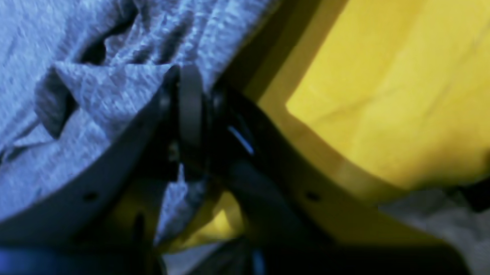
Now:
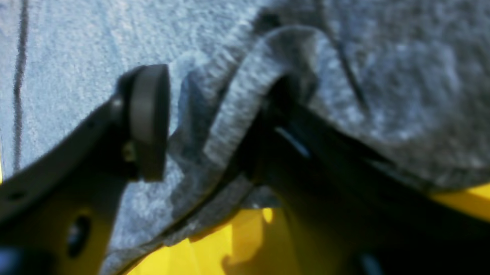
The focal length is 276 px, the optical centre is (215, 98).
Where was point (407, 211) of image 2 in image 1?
on the gripper
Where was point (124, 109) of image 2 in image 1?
on the gripper
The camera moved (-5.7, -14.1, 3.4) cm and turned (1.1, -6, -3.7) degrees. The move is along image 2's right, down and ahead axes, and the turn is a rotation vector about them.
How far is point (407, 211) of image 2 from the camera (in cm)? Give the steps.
Match in image 1: it moves with the camera, so can't triangulate
Depth ≈ 5.0 cm
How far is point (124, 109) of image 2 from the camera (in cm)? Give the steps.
Match in image 1: it moves with the camera, so can't triangulate
Depth ≈ 8.3 cm
